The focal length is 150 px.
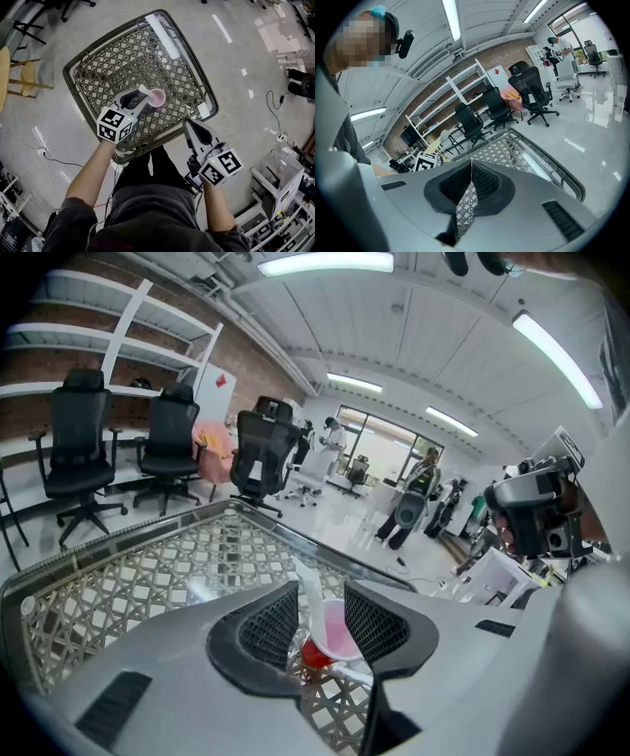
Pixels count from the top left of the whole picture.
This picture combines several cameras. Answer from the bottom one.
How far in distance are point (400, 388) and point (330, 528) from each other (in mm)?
3349

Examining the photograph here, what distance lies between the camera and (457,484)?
315.2 cm

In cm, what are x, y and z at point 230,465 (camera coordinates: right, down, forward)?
(-97.6, -44.6, 164.4)

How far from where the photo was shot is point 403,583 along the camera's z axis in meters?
0.360

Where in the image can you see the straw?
(307, 591)

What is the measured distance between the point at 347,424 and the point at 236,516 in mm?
4763

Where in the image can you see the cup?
(334, 636)

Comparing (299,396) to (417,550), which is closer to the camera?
(417,550)

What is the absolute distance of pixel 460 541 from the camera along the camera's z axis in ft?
10.660

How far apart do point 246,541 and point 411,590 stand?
449 millimetres

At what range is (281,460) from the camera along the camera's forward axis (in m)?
1.350

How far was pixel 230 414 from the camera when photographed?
2460 millimetres

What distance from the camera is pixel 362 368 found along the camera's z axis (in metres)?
2.297

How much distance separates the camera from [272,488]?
139.8cm

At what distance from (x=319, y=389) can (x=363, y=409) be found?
144.5 centimetres

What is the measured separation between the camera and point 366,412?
402.4 cm

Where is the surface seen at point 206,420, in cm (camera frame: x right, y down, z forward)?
(-138.2, -108.1, 163.9)

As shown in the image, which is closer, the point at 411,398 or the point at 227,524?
the point at 227,524

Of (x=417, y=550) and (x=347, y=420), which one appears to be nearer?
(x=417, y=550)
